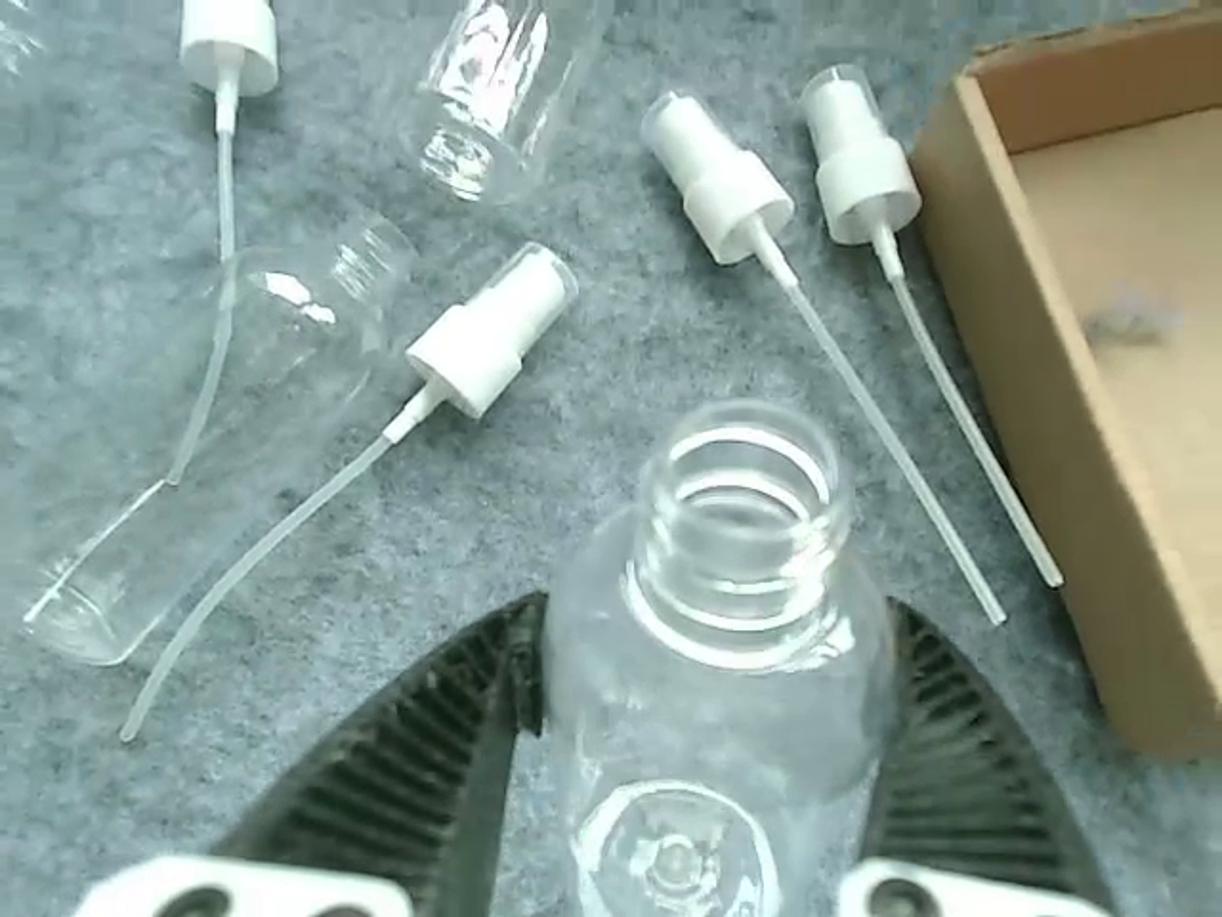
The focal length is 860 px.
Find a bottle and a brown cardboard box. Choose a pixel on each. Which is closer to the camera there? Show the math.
Bottle: at (718, 635), depth: about 10.6 cm
Brown cardboard box: at (1066, 161), depth: about 23.0 cm
Compare the depths: 10.6 < 23.0
Closer to the camera: bottle
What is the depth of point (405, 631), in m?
0.20
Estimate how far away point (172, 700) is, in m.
0.19
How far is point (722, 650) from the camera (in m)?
0.11
